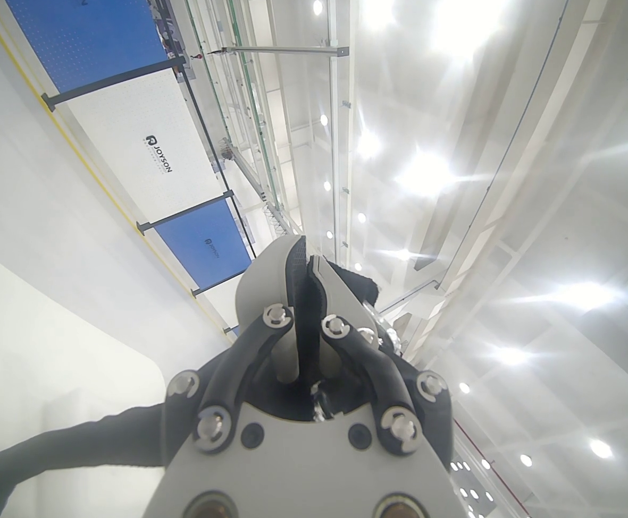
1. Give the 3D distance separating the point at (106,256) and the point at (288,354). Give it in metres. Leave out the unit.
2.743
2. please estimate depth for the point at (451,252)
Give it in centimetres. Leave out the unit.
452.0
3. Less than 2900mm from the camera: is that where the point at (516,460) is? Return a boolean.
false
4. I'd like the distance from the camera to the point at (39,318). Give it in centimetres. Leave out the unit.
35.4
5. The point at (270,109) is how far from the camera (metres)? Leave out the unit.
6.127
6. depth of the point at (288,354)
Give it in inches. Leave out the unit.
3.7
